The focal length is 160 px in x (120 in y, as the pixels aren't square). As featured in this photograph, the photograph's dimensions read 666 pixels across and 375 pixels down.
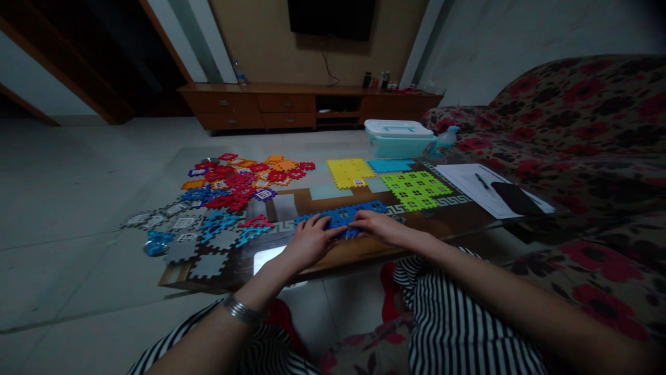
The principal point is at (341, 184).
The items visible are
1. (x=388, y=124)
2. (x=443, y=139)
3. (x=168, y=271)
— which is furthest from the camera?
(x=388, y=124)

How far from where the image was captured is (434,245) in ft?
0.894

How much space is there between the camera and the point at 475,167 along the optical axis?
2.210 feet

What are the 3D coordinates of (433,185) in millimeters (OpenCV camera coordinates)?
(305, 6, 546)

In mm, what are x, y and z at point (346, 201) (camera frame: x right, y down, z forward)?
(29, 120, 860)

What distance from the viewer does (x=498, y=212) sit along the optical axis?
0.472 meters

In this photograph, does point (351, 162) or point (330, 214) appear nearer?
point (330, 214)

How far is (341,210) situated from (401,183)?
24.9 centimetres

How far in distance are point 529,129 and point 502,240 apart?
1.103m

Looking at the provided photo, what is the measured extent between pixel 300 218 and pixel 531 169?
3.785 feet

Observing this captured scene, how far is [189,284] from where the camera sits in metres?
0.342

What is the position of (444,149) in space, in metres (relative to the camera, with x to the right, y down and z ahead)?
(0.402, -0.181, 0.640)

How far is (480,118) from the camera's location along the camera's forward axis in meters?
1.130

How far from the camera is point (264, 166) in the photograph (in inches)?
21.86

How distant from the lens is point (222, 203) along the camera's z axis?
1.296ft

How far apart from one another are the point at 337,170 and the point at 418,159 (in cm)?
37.6

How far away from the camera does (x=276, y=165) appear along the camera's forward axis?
0.557 meters

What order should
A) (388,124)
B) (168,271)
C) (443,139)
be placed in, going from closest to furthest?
(168,271) < (443,139) < (388,124)

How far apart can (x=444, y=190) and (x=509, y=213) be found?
18.4 cm

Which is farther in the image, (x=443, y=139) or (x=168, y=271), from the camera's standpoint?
(x=443, y=139)

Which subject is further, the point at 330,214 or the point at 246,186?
the point at 246,186

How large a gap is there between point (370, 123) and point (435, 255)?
0.637m

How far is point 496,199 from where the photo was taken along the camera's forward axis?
52.6 centimetres
